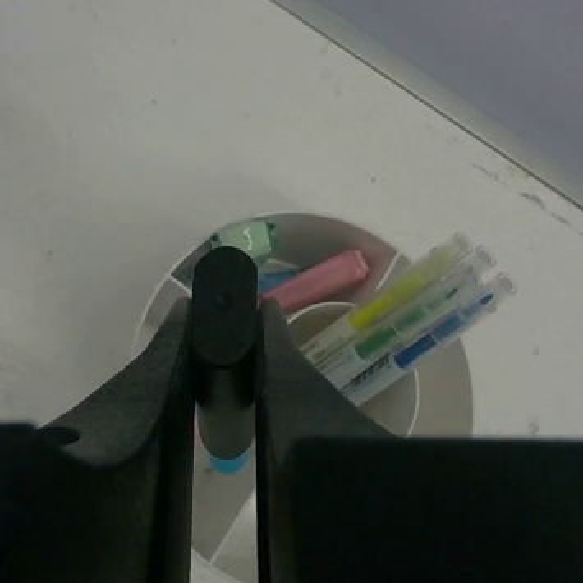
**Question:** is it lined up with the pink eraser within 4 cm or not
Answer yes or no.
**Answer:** no

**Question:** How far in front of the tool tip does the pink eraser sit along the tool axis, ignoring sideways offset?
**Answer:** That'd be 9.6 cm.

